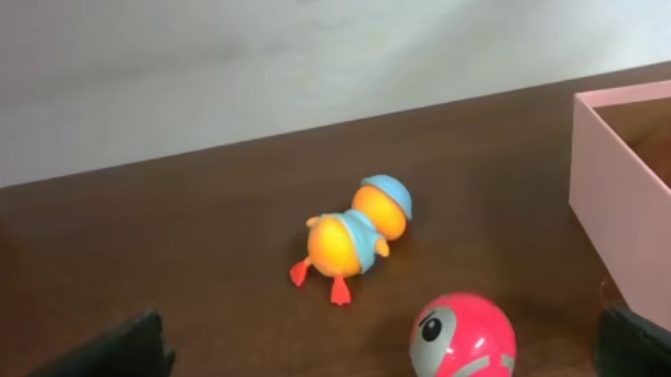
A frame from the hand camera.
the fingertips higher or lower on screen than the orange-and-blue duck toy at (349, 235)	lower
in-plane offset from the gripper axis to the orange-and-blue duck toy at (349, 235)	left by 2.8 cm, then down by 11.7 cm
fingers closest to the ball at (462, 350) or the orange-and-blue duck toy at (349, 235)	the ball
